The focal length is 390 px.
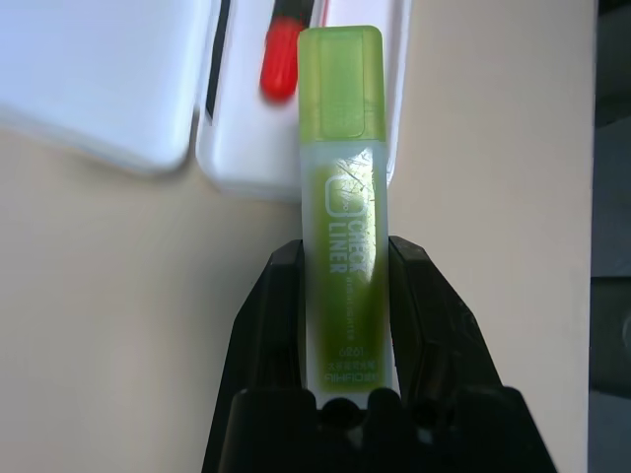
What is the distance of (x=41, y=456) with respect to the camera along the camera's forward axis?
164 mm

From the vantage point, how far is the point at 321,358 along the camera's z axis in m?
0.106

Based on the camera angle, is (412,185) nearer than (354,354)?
No

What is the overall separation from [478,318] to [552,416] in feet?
0.153

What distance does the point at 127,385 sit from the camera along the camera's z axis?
0.547ft

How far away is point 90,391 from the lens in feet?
0.549

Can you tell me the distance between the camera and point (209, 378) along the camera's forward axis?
0.540ft

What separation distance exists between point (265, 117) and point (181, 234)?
0.064 m

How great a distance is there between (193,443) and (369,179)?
133 mm

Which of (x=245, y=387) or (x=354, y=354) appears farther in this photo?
(x=354, y=354)

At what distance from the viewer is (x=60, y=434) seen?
16.5 centimetres

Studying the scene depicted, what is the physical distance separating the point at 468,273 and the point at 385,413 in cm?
11.4

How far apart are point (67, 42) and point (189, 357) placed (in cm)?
12.7

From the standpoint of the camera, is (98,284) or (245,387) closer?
(245,387)

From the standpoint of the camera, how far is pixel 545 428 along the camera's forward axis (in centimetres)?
15.3

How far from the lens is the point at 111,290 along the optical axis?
17.2 cm

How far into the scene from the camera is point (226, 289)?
16.9 cm

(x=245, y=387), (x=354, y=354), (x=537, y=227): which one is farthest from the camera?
(x=537, y=227)

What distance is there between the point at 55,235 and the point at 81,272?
22mm

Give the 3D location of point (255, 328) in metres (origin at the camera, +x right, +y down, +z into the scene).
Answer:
(-0.013, 0.019, 0.083)

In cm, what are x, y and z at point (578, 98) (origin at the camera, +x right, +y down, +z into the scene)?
(11.5, -6.2, 16.9)

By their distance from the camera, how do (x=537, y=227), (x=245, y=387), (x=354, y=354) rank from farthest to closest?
1. (x=537, y=227)
2. (x=354, y=354)
3. (x=245, y=387)

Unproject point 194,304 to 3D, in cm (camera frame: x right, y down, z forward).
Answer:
(-5.2, 2.8, 17.0)
